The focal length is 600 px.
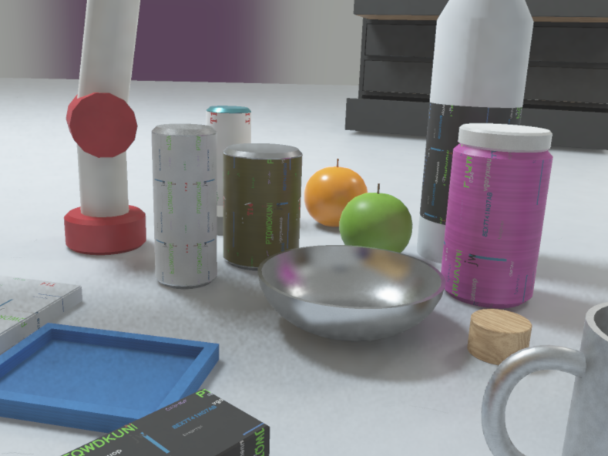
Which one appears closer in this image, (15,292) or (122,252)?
(15,292)

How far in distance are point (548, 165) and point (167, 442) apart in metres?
0.359

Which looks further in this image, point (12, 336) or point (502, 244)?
point (502, 244)

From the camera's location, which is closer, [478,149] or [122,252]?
[478,149]

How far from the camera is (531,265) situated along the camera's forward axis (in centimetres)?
48.9

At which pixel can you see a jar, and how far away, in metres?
(495, 213), 0.470 metres

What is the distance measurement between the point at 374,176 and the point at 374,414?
2.475ft

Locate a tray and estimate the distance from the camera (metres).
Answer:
(97, 376), 0.362 metres

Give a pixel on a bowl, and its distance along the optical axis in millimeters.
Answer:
(351, 287), 500 millimeters

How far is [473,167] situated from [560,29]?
130.1 centimetres

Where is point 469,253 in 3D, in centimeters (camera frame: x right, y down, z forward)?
(13.3, 2.0, 48.7)

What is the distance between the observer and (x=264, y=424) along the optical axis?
262 millimetres

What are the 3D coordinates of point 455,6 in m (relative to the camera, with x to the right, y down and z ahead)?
(0.138, -0.203, 0.554)

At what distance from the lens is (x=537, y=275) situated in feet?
1.901

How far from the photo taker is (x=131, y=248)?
599 mm

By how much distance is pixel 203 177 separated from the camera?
1.603 feet

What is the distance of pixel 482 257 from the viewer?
18.98 inches

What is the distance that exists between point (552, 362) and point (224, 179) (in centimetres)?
37.2

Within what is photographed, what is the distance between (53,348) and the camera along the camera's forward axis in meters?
0.393

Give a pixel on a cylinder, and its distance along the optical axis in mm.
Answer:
(497, 334), 395 mm

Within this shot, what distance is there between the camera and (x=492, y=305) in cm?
49.1
